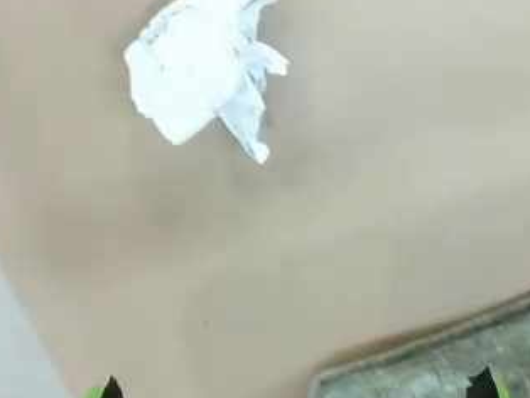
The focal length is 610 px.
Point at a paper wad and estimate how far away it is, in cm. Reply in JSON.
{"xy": [205, 75], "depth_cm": 19.1}
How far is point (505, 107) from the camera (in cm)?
25.3
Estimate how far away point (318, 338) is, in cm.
28.9
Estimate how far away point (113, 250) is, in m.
0.26
